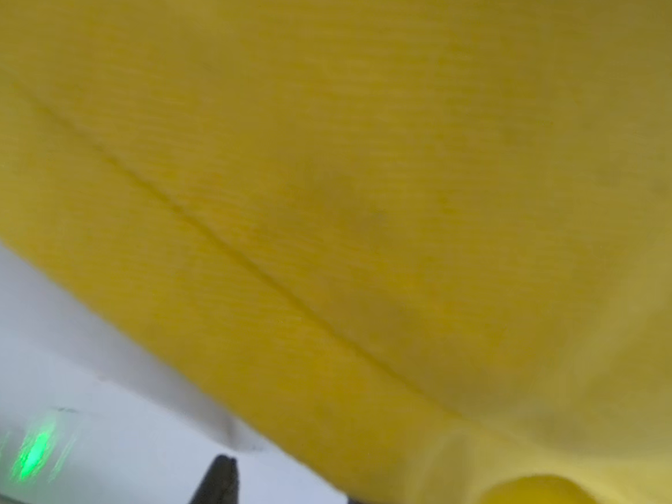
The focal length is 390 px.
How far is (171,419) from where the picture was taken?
90mm

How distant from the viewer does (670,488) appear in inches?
3.62

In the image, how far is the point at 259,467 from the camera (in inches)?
4.02

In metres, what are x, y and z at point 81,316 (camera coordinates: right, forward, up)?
(-0.052, 0.073, -0.012)

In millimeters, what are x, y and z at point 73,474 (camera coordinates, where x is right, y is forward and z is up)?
(-77, 104, -61)

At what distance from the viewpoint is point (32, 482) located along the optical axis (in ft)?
0.35

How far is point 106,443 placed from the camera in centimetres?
9.6

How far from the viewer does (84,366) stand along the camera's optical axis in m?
0.08

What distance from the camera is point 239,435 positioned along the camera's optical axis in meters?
0.09

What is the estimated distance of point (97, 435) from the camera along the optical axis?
0.308ft

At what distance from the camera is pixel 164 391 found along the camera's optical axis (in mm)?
85
